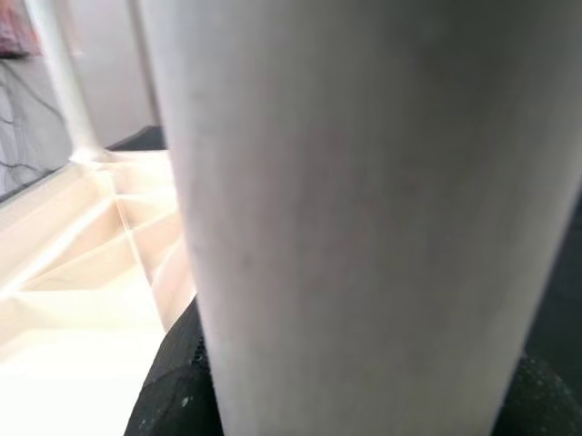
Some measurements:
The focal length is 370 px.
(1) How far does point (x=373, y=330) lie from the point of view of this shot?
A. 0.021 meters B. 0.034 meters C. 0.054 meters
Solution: C.
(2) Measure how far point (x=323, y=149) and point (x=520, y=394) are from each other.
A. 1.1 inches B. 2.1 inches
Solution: B.
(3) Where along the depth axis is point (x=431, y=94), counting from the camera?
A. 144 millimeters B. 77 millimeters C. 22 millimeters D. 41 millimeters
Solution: D.
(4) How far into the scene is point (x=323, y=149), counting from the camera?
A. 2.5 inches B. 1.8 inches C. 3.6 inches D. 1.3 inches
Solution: B.
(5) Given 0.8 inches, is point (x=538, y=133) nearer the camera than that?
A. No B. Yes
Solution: A.
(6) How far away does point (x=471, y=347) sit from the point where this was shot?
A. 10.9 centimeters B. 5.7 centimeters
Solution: B.
